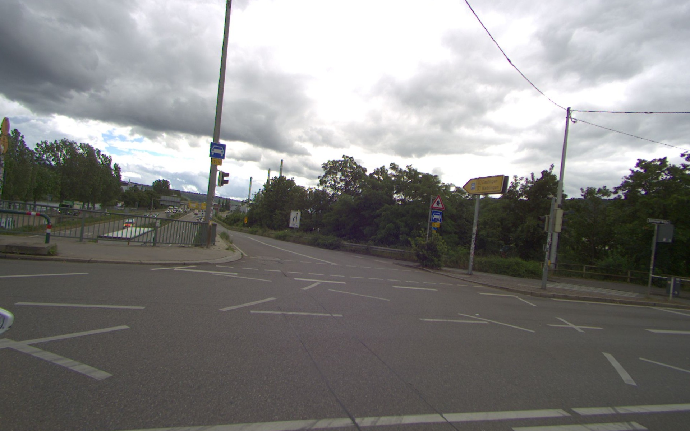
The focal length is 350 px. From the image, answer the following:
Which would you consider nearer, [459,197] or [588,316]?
[588,316]

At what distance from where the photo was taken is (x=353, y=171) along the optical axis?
45.5 m

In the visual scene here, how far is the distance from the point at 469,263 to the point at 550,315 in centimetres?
1643

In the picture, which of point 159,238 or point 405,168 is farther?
point 405,168

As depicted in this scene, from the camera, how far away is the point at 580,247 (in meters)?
31.8

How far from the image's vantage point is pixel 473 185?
18302 mm

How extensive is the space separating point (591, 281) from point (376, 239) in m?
15.7

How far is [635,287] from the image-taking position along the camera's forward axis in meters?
21.8

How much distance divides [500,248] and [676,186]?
11931 mm

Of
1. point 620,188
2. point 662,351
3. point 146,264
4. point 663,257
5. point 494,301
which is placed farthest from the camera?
point 620,188

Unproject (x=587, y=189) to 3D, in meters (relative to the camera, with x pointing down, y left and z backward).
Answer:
(-2.95, -20.76, -30.54)

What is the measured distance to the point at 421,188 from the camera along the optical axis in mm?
29780

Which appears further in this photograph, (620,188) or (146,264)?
(620,188)

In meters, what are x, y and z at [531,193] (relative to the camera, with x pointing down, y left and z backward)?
(-2.38, -14.31, -27.46)

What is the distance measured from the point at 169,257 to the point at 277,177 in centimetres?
6142

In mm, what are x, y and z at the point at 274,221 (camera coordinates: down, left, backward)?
(-604, 14021, -69093)

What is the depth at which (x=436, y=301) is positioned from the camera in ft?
28.5

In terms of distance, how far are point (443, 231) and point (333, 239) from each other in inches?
384

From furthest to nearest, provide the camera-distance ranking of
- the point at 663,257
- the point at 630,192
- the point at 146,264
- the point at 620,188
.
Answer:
the point at 620,188
the point at 630,192
the point at 663,257
the point at 146,264

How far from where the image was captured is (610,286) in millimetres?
21764

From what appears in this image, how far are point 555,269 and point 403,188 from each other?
13825 millimetres

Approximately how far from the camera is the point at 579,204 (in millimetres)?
30601

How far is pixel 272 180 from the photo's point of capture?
69982mm
